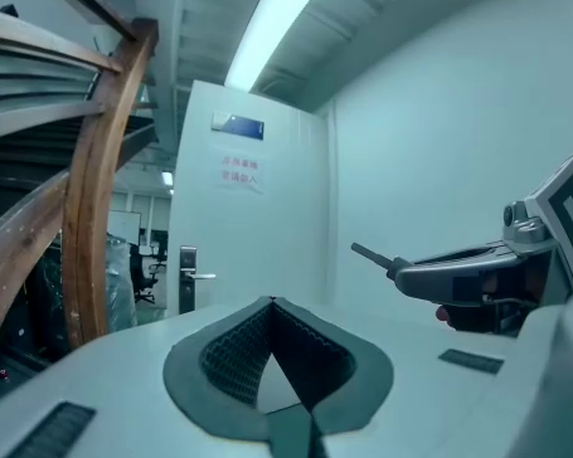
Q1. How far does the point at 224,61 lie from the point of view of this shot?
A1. Around 112.3 cm.

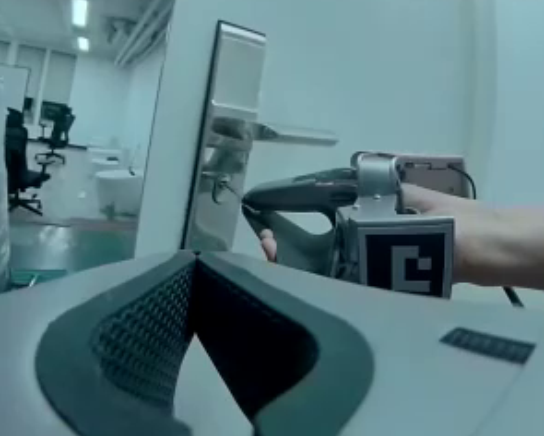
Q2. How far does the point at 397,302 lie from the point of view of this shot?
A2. Around 9.0 cm.

